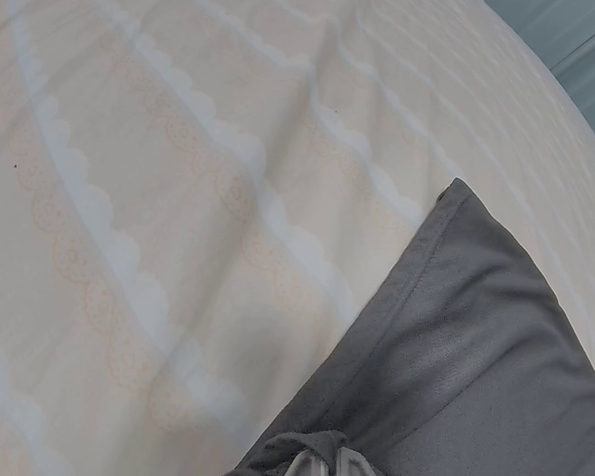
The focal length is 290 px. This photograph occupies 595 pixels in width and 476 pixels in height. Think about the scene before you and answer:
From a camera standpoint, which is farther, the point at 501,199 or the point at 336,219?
the point at 501,199

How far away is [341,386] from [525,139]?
39.7cm

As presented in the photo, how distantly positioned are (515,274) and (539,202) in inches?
5.81

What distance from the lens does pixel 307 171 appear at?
168 millimetres

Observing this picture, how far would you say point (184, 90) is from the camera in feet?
0.55

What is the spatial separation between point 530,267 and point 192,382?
0.812 feet

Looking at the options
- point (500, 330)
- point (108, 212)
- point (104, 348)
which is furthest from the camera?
point (500, 330)

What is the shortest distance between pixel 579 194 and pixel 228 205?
20.13 inches

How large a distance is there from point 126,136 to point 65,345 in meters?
0.11

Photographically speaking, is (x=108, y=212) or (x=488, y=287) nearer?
(x=108, y=212)

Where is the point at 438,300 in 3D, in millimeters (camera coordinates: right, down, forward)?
(81, 34, 149)

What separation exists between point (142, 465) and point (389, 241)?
0.17 m

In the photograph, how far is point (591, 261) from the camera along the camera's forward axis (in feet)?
0.87

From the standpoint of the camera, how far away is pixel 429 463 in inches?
4.35

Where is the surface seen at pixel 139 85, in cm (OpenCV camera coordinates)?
(-9.6, -9.7, 16.1)

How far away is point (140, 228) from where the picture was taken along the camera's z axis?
125 millimetres

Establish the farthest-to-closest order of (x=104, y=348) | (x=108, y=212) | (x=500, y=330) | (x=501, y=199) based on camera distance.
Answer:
1. (x=501, y=199)
2. (x=500, y=330)
3. (x=108, y=212)
4. (x=104, y=348)

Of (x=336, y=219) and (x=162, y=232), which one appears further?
(x=336, y=219)

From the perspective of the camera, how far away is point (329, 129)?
187 millimetres

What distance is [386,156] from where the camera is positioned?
193 mm

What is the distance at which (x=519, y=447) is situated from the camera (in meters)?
0.13

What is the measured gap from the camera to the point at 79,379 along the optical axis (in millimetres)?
91

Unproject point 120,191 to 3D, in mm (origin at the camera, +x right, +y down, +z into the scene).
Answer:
(-85, -26, 130)
